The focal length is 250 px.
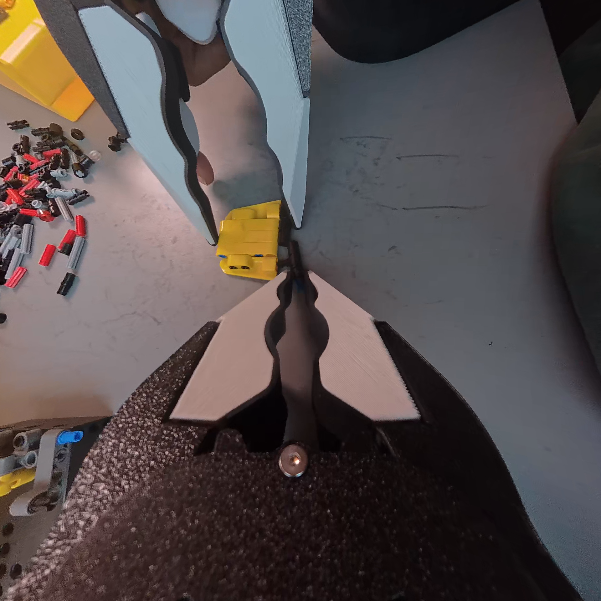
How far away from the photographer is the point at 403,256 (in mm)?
150

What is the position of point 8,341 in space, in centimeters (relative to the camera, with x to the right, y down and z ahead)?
(-19.9, 2.8, 17.2)

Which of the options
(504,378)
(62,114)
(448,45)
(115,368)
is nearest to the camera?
(504,378)

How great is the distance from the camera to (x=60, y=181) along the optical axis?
19.9 cm

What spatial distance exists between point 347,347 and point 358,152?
145mm

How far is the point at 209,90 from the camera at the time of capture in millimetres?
199

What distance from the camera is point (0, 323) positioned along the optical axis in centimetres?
17.6

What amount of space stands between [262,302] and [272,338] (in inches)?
0.71

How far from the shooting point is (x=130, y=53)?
3.99 inches

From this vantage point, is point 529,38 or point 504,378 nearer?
point 504,378

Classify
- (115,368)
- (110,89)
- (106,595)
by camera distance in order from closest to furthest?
(106,595)
(110,89)
(115,368)

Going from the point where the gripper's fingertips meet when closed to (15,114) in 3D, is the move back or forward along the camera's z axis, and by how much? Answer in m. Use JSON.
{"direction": "forward", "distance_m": 0.069}

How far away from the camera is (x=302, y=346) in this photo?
0.147m

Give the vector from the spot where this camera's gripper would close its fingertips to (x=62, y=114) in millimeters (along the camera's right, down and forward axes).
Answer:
(-188, -133, 47)

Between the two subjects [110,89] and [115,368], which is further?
[115,368]

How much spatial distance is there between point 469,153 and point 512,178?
2.9 centimetres

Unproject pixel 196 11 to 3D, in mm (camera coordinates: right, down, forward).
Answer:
(-46, -129, 112)

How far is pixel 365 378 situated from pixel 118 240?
0.634 feet

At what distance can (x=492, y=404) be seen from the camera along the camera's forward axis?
0.127 meters

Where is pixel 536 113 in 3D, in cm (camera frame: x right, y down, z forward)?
(14.8, -11.8, 15.8)

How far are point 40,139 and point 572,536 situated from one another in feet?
1.401

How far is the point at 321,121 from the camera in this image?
0.179m

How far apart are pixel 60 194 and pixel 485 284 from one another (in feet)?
0.972

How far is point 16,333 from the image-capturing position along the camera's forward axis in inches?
6.81

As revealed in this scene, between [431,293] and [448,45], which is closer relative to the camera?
[431,293]

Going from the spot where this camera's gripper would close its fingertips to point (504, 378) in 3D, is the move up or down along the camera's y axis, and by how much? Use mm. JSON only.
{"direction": "down", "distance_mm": 54}

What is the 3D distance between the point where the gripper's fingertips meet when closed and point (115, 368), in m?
0.129
